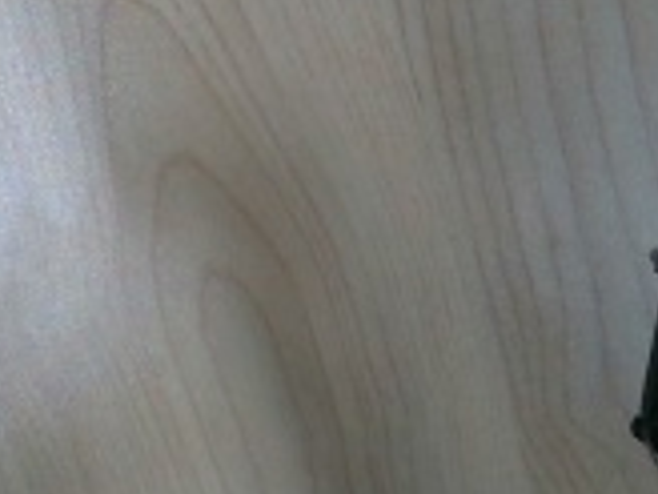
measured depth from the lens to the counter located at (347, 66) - 15.4 centimeters
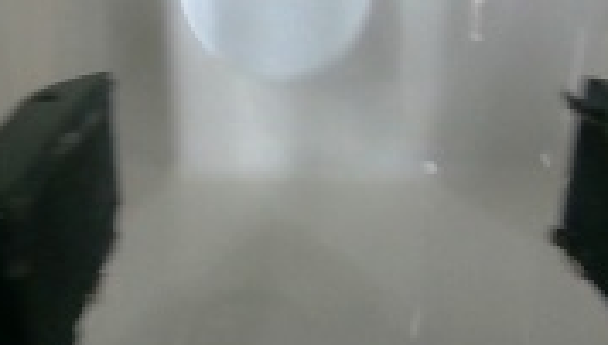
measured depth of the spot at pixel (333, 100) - 21.9 centimeters
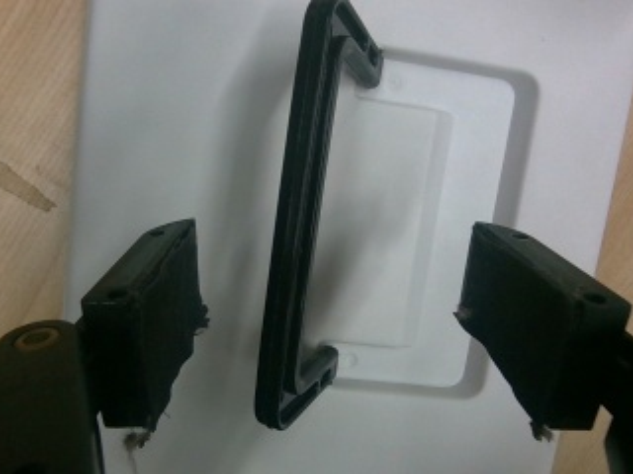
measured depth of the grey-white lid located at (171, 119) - 13.7 centimeters
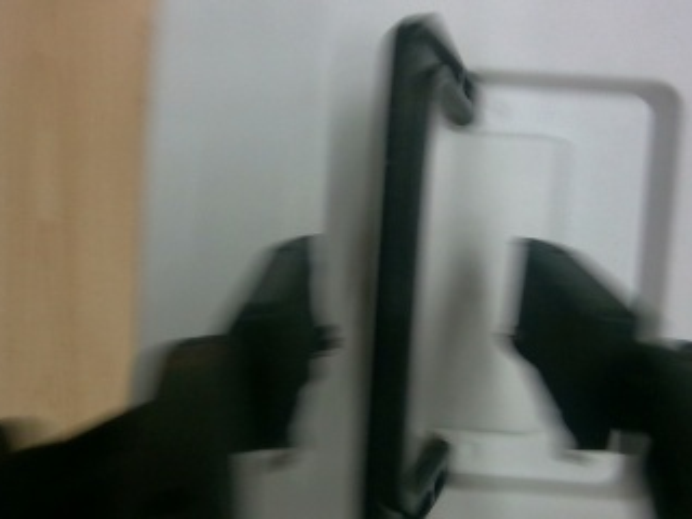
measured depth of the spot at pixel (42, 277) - 29.1 centimeters
